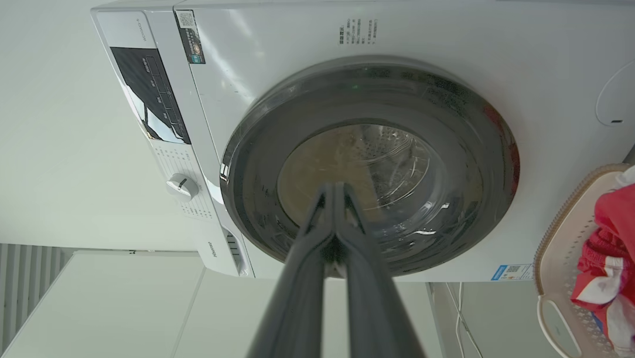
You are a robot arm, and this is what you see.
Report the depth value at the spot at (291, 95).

0.36m.

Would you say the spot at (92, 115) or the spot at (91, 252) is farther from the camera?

The spot at (91, 252).

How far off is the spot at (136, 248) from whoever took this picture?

1.73m.

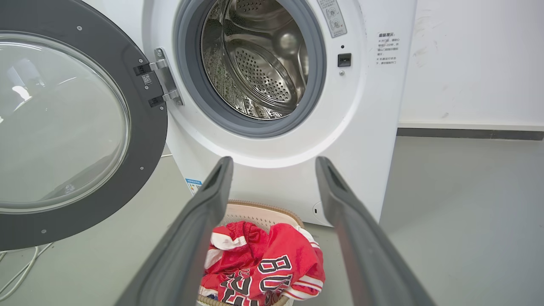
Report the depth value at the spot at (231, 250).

0.52m.

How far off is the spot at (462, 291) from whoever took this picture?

0.45m.

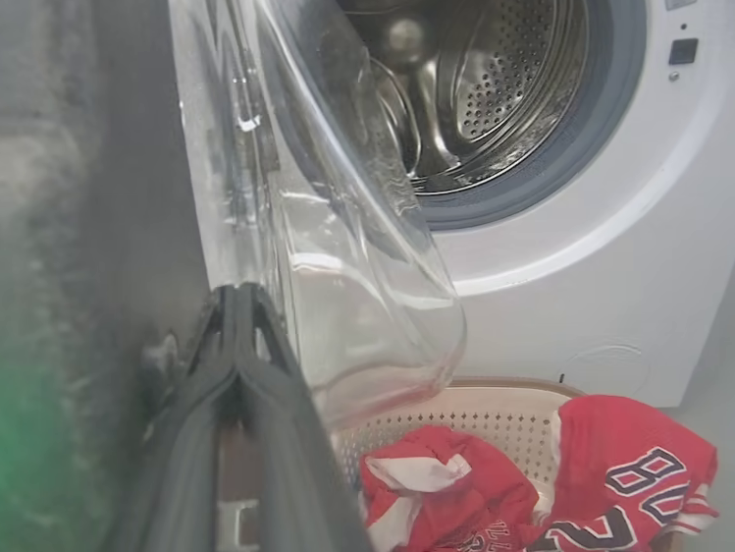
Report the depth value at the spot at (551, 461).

0.62m.

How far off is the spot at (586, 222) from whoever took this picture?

0.59m.

